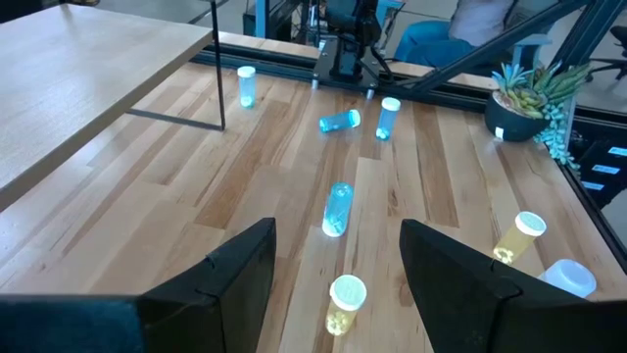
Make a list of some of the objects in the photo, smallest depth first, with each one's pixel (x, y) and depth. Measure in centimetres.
yellow pill bottle: [348, 293]; 23.9 cm
white translucent bottle: [570, 276]; 27.0 cm
wooden raised shelf: [68, 73]; 27.0 cm
yellow pill bottle: [528, 226]; 31.0 cm
white translucent bottle: [391, 106]; 46.3 cm
potted succulent plant: [526, 103]; 47.9 cm
white translucent bottle: [246, 74]; 49.5 cm

